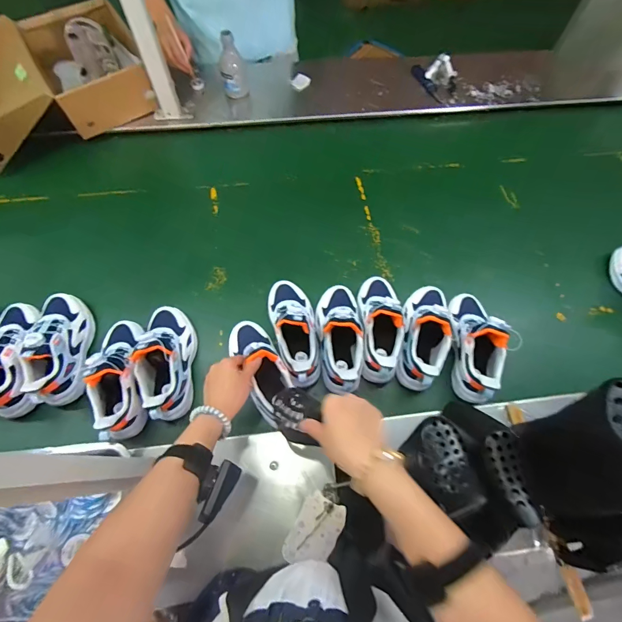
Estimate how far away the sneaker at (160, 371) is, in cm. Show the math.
Edges: (168, 306), (158, 420)
Physical span parallel to the image plane ≈ 20.9 cm
Span in the image = √((168 − 158)² + (420 − 306)²) = 114 px
Focal length ≈ 360 px
Depth = focal length × physical span ÷ span in the image = 360 × 20.9 ÷ 114 = 66.0 cm
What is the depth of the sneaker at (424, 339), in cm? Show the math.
Edges: (433, 286), (420, 391)
Physical span parallel to the image plane ≈ 20.3 cm
Span in the image = √((433 − 420)² + (391 − 286)²) = 106 px
Depth = focal length × physical span ÷ span in the image = 360 × 20.3 ÷ 106 = 68.9 cm
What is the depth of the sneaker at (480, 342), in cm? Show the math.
Edges: (472, 295), (475, 404)
Physical span parallel to the image plane ≈ 20.8 cm
Span in the image = √((475 − 472)² + (404 − 295)²) = 109 px
Depth = focal length × physical span ÷ span in the image = 360 × 20.8 ÷ 109 = 68.7 cm
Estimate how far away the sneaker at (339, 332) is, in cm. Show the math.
Edges: (336, 285), (346, 392)
Physical span parallel to the image plane ≈ 20.4 cm
Span in the image = √((346 − 336)² + (392 − 285)²) = 107 px
Depth = focal length × physical span ÷ span in the image = 360 × 20.4 ÷ 107 = 68.6 cm
